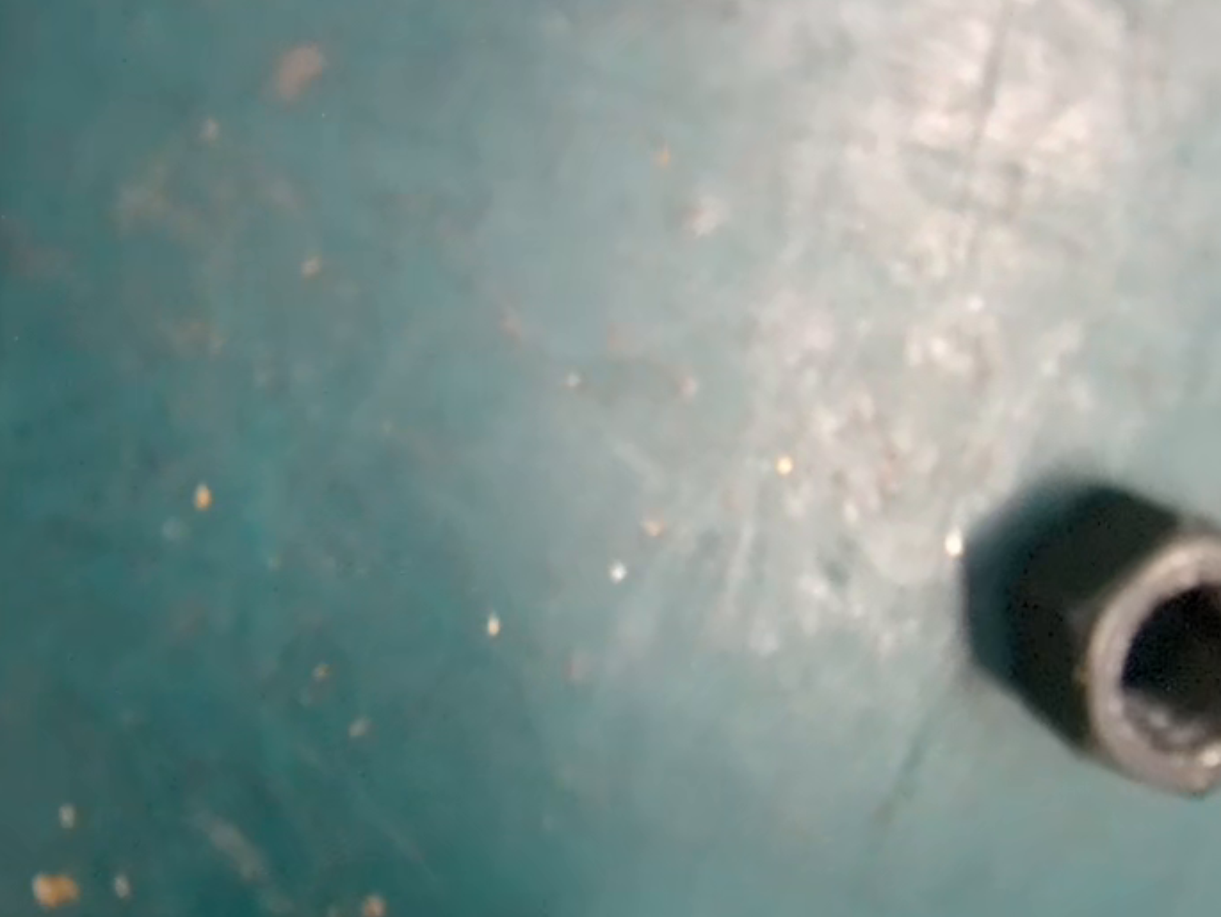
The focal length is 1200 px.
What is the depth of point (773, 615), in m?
0.09
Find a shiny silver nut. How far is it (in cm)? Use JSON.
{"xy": [1163, 616], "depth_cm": 9.0}
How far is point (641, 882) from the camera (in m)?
0.09
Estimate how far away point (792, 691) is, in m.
0.09
